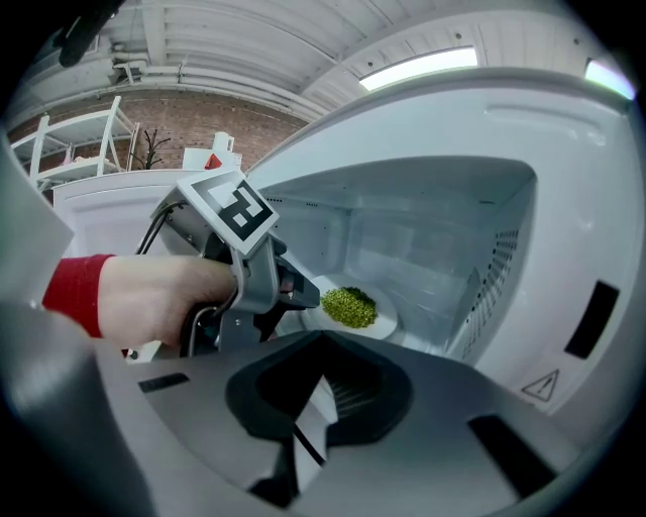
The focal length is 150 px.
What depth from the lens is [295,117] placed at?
1.388 metres

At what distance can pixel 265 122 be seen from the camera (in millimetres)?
1240

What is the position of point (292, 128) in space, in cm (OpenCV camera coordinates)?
(-38.6, -140.2, 141.8)

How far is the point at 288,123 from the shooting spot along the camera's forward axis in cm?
137.1

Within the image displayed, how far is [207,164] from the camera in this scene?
78.1cm

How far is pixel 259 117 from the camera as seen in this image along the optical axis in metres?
1.183

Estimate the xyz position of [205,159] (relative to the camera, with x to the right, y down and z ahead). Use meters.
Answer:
(-0.811, -0.628, 0.761)

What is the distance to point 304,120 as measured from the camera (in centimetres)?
145.0

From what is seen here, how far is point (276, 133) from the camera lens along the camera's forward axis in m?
1.343

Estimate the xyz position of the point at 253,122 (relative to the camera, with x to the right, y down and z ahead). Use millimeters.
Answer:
(-734, -1317, 1171)

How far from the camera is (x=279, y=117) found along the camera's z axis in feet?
4.240

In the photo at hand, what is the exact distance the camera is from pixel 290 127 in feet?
4.599
